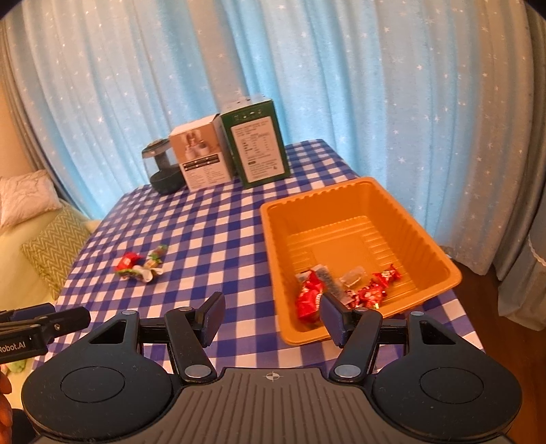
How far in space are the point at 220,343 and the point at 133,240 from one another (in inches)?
16.04

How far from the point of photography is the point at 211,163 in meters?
0.680

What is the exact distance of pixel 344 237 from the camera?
0.430m

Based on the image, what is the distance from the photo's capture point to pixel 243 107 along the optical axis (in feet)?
1.744

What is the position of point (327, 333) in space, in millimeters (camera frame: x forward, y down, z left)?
(237, 96, -55)

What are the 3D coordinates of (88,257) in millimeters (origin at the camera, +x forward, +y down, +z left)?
(592, 58, 522)

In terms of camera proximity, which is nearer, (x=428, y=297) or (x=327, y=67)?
(x=428, y=297)

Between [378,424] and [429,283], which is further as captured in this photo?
[429,283]

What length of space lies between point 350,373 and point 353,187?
1.388 feet

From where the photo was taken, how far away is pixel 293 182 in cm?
61.5

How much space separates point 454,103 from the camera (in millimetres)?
660

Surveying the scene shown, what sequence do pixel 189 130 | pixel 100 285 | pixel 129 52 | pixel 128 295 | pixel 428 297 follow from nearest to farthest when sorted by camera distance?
pixel 428 297 < pixel 128 295 < pixel 100 285 < pixel 189 130 < pixel 129 52

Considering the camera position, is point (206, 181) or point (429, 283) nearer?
point (429, 283)

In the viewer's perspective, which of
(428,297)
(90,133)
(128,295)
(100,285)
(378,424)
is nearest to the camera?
(378,424)

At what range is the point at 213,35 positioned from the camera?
60.4 centimetres

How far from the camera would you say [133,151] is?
40.77 inches

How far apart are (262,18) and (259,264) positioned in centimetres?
78.3

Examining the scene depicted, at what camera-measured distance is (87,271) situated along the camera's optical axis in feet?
1.775

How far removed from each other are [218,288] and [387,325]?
35.6 centimetres

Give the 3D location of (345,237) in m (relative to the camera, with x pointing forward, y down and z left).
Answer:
(0.430, 0.001, -0.127)

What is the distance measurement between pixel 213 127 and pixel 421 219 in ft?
2.914

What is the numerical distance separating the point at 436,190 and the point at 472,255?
47.3 centimetres

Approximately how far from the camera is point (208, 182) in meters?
0.713
